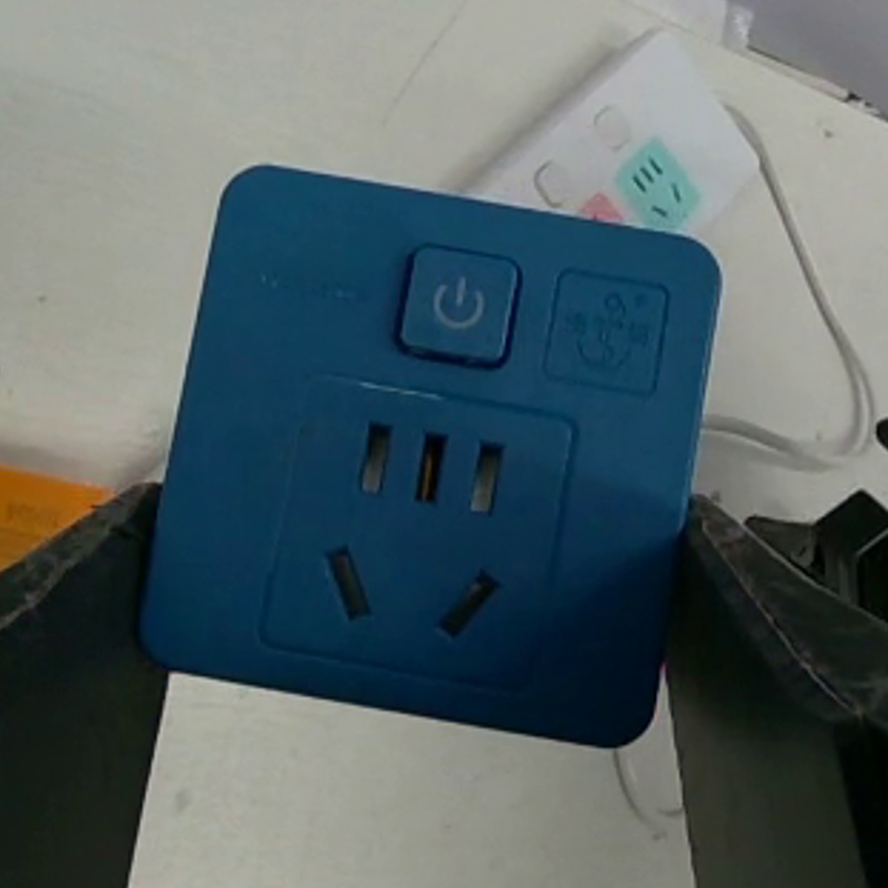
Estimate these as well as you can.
Prompt: If the image is read out row by row starting from the top, is the blue square adapter plug reached before the white power strip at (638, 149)?
A. yes B. no
Response: B

Prompt: If the photo were rotated 90 degrees clockwise, which would be further left: the blue square adapter plug or the white power strip?
A. the blue square adapter plug B. the white power strip
Response: A

Prompt: Suppose a laser rangefinder on the camera measures both. Which reflection returns later, the white power strip or the blue square adapter plug?
A. the white power strip B. the blue square adapter plug
Response: A

Prompt: Suppose each object is pasted where the other one was. Is the white power strip now to the left or right of the blue square adapter plug?
A. left B. right
Response: A

Prompt: Suppose the white power strip moved straight down the image without any sideways drift. Would it end up in the left half of the frame?
A. no B. yes
Response: A

